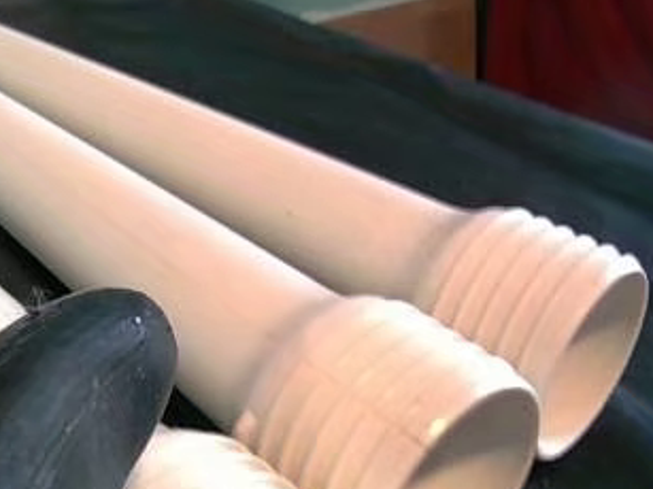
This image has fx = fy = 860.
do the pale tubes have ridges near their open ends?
yes, there are rings of ridges around the ends.

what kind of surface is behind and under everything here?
a dark, cloth-like surface

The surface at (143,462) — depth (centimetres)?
10.7 centimetres

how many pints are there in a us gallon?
8 pints

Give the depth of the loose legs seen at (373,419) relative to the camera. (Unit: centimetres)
13.0 centimetres

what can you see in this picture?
pale tubes with ridged ends, dark cloth, black rounded fingertip

